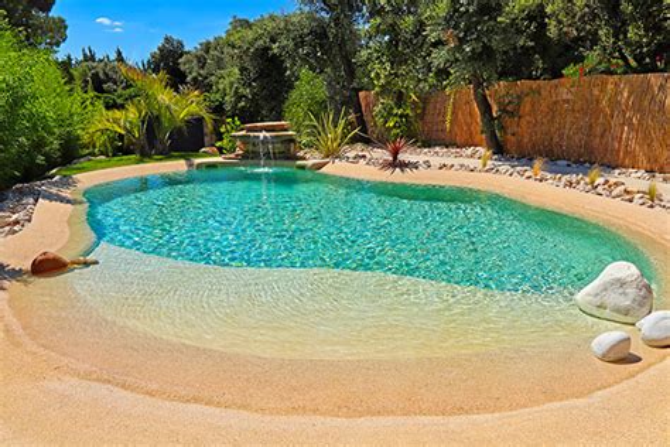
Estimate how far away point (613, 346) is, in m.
3.828
